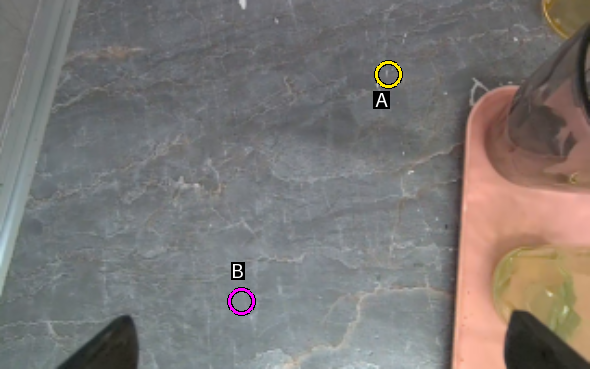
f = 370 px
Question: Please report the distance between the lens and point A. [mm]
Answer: 285 mm

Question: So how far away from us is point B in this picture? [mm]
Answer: 293 mm

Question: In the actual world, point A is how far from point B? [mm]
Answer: 197 mm

